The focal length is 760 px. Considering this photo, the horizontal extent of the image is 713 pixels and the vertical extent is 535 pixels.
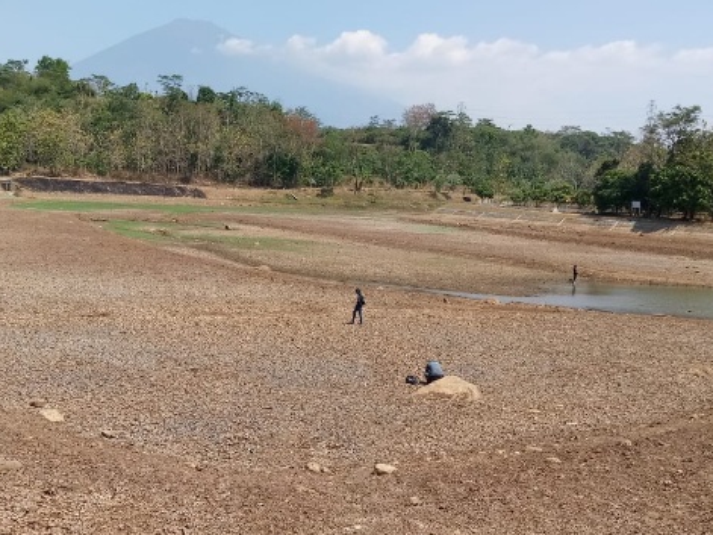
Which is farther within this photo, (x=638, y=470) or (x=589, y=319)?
(x=589, y=319)

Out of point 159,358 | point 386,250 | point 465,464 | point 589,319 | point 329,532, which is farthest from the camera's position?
point 386,250

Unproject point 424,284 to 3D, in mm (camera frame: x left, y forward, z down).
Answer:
(-3451, 38803, 849)

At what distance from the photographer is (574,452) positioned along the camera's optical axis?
49.6 feet

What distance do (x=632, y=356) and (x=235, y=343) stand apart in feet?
39.9

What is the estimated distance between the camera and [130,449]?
14.0 metres

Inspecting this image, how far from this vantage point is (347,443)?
14976 mm

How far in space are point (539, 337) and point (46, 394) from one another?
16.0 metres

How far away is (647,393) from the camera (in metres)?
19.7

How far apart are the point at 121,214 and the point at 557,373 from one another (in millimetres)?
58572

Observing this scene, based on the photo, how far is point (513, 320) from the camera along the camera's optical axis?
2879 cm

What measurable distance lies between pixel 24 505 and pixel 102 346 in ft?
34.6

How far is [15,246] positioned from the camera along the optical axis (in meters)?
42.0

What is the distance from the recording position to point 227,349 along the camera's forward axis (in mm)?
21889

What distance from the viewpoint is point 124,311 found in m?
26.5

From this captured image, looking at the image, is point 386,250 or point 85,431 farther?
point 386,250

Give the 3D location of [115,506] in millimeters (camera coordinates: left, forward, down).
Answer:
(3633, 11418, 3611)

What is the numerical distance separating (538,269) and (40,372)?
1347 inches

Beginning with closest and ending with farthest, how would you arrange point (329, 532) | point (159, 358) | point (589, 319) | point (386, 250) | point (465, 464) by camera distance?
point (329, 532) → point (465, 464) → point (159, 358) → point (589, 319) → point (386, 250)

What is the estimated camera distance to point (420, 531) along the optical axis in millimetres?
11396

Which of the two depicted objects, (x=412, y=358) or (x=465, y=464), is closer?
(x=465, y=464)

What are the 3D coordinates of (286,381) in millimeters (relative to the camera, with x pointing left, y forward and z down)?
(1746, 19070, 2846)

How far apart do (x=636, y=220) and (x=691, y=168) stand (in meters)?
6.96
